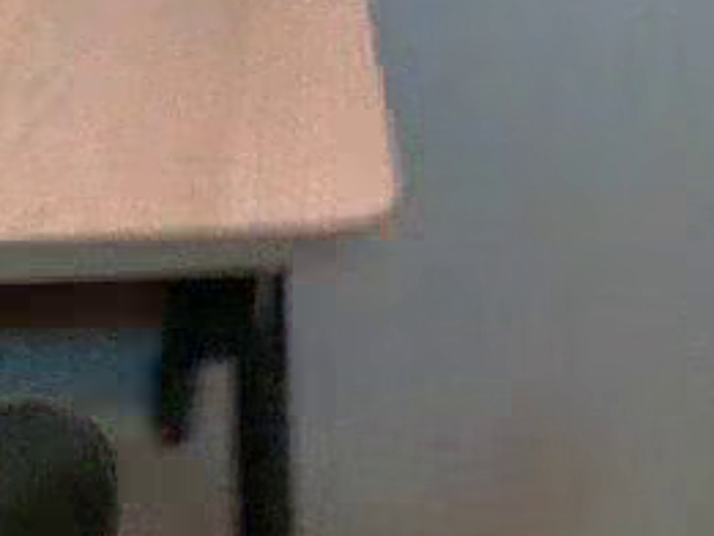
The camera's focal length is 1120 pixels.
range point (173, 258) to point (116, 162) (inches) = 2
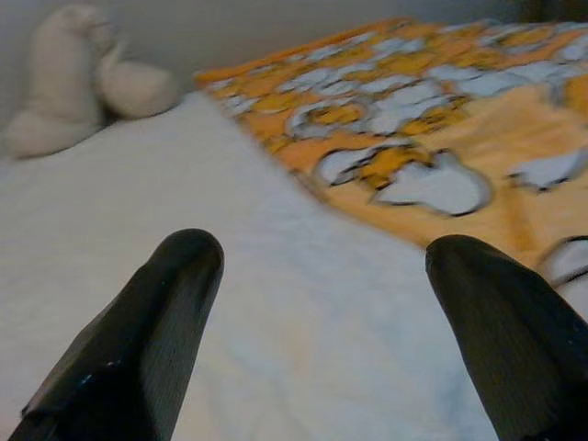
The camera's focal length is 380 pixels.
range point (297, 228) to point (455, 389) (inches) = 10
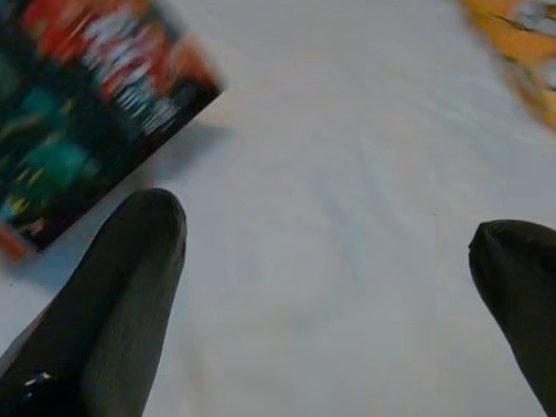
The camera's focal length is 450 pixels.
range point (355, 263) to point (485, 262) (inches) = 8
